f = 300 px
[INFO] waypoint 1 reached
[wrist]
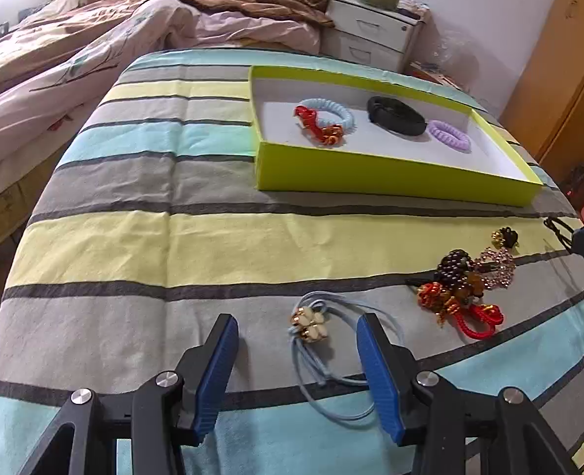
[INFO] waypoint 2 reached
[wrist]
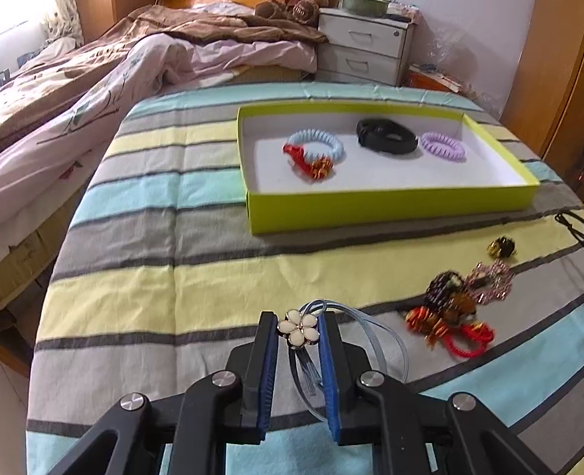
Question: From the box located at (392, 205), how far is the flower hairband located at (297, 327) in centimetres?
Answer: 12.5 cm.

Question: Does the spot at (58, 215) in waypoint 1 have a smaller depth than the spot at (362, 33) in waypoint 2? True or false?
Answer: True.

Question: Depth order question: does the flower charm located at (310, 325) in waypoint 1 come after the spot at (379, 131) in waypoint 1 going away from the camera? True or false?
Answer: False.

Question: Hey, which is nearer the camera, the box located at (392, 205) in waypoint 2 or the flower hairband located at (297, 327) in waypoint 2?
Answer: The flower hairband.

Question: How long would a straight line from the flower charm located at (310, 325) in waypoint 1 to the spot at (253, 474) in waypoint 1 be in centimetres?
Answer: 6.6 cm.

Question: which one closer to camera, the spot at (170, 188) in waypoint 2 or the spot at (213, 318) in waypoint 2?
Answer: The spot at (213, 318) in waypoint 2.

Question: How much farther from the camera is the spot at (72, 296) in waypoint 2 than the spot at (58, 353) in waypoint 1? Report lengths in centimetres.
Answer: 5.8 cm.

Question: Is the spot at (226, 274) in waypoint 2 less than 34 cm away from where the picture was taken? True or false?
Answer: True.

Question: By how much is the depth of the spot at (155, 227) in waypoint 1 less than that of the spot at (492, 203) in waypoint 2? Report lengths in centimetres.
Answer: 7.5 cm.

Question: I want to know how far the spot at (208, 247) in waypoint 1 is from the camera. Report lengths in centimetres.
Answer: 15.1 cm.

